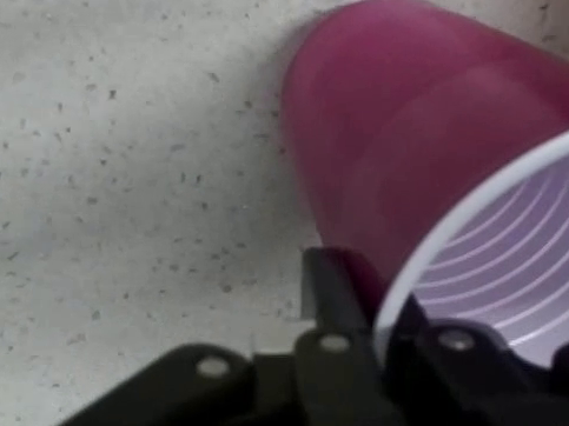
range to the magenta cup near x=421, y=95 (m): 0.167
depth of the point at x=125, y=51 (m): 0.245
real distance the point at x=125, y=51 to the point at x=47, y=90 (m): 0.026
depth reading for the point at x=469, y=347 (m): 0.129
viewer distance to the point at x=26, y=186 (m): 0.263
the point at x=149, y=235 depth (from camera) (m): 0.280
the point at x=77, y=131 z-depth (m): 0.256
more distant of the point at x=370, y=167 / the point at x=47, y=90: point at x=47, y=90
